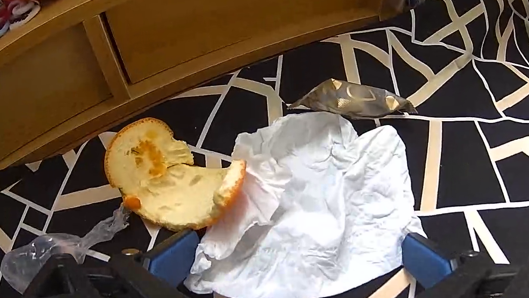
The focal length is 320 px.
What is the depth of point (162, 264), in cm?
9.4
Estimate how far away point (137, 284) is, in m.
0.068
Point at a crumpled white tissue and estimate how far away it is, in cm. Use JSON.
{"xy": [320, 200], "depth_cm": 14.3}
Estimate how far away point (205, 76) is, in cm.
22.1
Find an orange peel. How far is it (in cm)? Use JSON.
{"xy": [170, 174], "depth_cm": 15.8}
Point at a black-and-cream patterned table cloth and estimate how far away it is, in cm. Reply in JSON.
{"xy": [523, 139], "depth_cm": 19.7}
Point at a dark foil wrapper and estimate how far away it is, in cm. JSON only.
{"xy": [351, 98], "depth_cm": 17.9}
